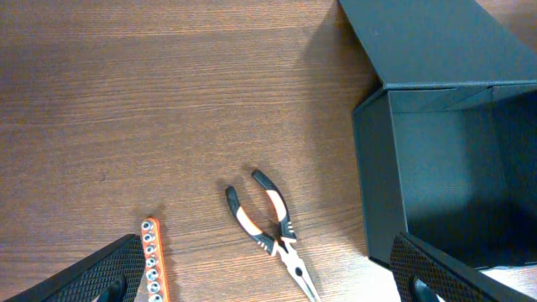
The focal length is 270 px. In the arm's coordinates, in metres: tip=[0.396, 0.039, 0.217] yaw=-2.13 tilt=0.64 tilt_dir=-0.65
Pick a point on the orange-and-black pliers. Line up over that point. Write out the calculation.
Orange-and-black pliers: pixel (277, 246)
Where the gripper would land: (254, 215)
Offset right in the image ≈ 0.027 m
Offset up in the image ≈ -0.033 m
Image right, in the arm's axes = (cos(yaw), sin(yaw)) = (cos(-2.13), sin(-2.13)) = (-0.531, -0.848)
Image up, in the arm's axes = (-sin(yaw), cos(yaw)) = (0.848, -0.531)
Move = offset right · image right + offset up · image up = 0.027 · (-0.531, -0.848) + (-0.033) · (0.848, -0.531) = (-0.042, -0.005) m
Goal = tip + move = (0.396, 0.039) + (-0.042, -0.005) = (0.354, 0.034) m
Length of the move = √((-0.042)² + (-0.005)²) = 0.042 m
Lined up already (within 0.02 m)? 0.042 ≥ 0.02, so no
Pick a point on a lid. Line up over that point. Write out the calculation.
Lid: pixel (437, 44)
Where the gripper would land: (254, 215)
Offset right in the image ≈ 0.209 m
Offset up in the image ≈ 0.196 m
Image right, in the arm's axes = (cos(yaw), sin(yaw)) = (cos(-2.13), sin(-2.13)) = (-0.531, -0.848)
Image up, in the arm's axes = (-sin(yaw), cos(yaw)) = (0.848, -0.531)
Move = offset right · image right + offset up · image up = 0.209 · (-0.531, -0.848) + 0.196 · (0.848, -0.531) = (0.055, -0.281) m
Goal = tip + move = (0.396, 0.039) + (0.055, -0.281) = (0.451, -0.242) m
Length of the move = √(0.055² + (-0.281)²) = 0.286 m
Lined up already (within 0.02 m)? 0.286 ≥ 0.02, so no
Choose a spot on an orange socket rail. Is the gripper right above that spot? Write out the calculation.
Orange socket rail: pixel (152, 242)
Where the gripper would land: (254, 215)
Offset right in the image ≈ -0.110 m
Offset up in the image ≈ -0.030 m
Image right, in the arm's axes = (cos(yaw), sin(yaw)) = (cos(-2.13), sin(-2.13)) = (-0.531, -0.848)
Image up, in the arm's axes = (-sin(yaw), cos(yaw)) = (0.848, -0.531)
Move = offset right · image right + offset up · image up = -0.110 · (-0.531, -0.848) + (-0.030) · (0.848, -0.531) = (0.033, 0.109) m
Goal = tip + move = (0.396, 0.039) + (0.033, 0.109) = (0.429, 0.148) m
Length of the move = √(0.033² + 0.109²) = 0.114 m
Lined up (within 0.02 m)? 0.114 ≥ 0.02, so no
